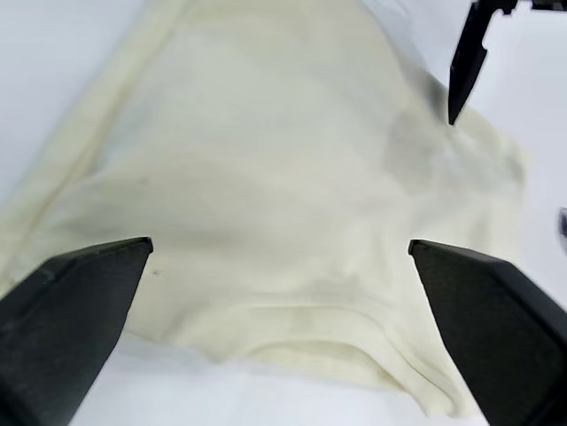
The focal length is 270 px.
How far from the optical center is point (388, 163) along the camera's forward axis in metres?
0.199

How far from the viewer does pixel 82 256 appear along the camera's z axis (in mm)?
67

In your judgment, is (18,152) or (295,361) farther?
(295,361)

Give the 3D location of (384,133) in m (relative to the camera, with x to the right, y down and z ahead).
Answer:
(0.077, -0.071, 0.203)

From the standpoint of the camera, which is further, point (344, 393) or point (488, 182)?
point (488, 182)

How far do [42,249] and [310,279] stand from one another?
0.123 metres

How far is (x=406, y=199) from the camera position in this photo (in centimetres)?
20.0

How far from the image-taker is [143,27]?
0.458ft

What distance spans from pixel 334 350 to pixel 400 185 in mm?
125

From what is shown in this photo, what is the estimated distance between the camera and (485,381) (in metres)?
0.063

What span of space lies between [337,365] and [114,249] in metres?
0.131

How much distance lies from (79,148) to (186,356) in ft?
0.343

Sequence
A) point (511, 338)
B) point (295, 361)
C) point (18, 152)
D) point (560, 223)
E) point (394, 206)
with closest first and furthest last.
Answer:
point (511, 338) < point (18, 152) < point (295, 361) < point (394, 206) < point (560, 223)

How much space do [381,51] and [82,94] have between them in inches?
8.17

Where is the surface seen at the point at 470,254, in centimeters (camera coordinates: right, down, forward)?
(5.2, 0.7, 7.4)

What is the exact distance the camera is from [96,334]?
0.232 ft

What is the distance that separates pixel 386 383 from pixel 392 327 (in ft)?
0.112

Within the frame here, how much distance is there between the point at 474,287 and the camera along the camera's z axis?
0.067 m

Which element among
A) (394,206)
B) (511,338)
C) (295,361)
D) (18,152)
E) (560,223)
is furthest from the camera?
(560,223)

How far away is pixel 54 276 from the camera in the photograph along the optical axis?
58 mm

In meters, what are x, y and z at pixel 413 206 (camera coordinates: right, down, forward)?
(0.098, -0.016, 0.202)

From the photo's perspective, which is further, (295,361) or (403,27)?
(403,27)

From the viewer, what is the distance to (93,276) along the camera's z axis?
2.69 inches
